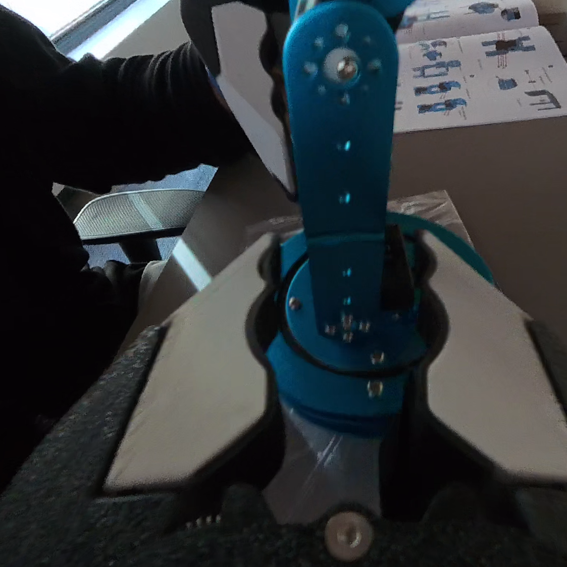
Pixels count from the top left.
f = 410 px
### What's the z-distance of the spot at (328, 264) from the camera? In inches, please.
Approximately 5.5 inches.

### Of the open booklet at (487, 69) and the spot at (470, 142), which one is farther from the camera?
the open booklet at (487, 69)

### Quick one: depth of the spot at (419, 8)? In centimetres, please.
About 57.5 centimetres.

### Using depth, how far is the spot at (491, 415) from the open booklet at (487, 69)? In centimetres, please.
I get 50.8 centimetres.

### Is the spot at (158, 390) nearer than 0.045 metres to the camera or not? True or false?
false

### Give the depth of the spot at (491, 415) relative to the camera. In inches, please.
It's roughly 2.6 inches from the lens.

